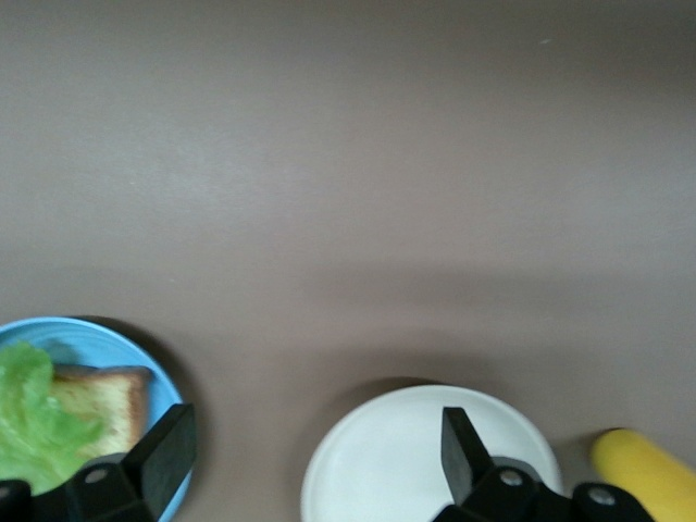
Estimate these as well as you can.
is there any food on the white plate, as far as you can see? no, it looks empty
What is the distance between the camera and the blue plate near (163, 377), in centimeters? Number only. 31.1
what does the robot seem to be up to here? probably making a sandwich or moving food between plates
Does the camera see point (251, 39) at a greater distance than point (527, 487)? Yes
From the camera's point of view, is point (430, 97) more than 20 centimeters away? Yes
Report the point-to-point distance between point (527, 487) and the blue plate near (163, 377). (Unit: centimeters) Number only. 28.0
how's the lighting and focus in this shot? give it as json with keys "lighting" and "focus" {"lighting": "dim and uneven", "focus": "a bit soft"}
